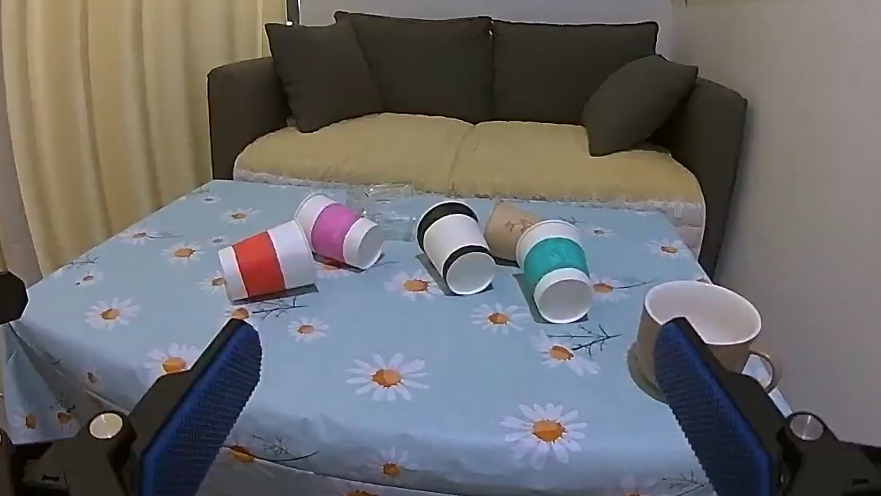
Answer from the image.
Query: how long the pink cup in real life
Report lengths in centimeters.
Result: 11.0 centimetres.
Query: What's the grasp width for the pink cup? Report lengths in centimeters.
Result: 6.4 centimetres.
Query: Length of the straight line joining the beige mug at 726,321 and the pink cup at 338,234? Report lengths in centimeters.
Result: 40.4 centimetres.
Query: Which one is deeper in the image, the beige mug at 726,321 or the pink cup?
Result: The pink cup.
